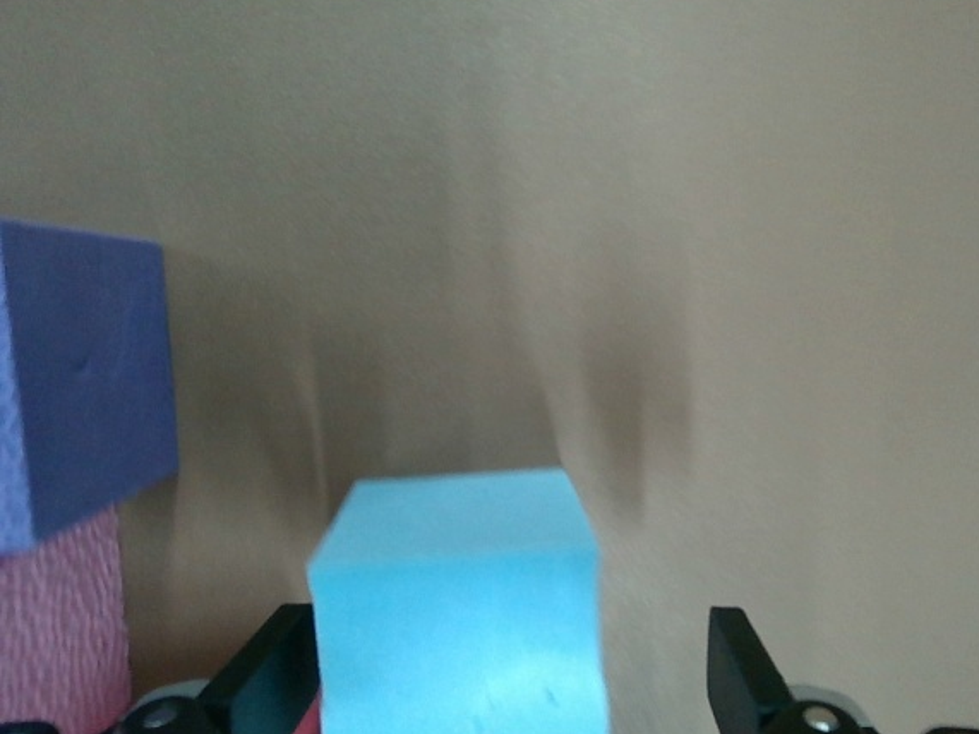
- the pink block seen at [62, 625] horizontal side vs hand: Left
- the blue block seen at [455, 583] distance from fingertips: 5.0 cm
